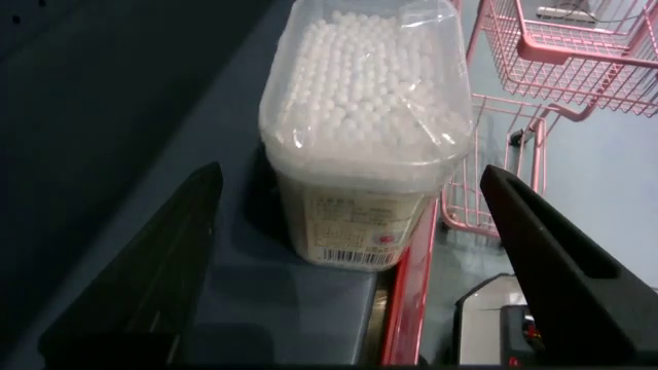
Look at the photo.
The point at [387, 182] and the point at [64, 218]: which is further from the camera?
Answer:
point at [64, 218]
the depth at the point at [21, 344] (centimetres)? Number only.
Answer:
14.2
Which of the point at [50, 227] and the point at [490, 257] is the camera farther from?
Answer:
point at [490, 257]
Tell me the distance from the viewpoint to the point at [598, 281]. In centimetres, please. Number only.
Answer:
7.7
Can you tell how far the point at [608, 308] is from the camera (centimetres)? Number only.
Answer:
7.1
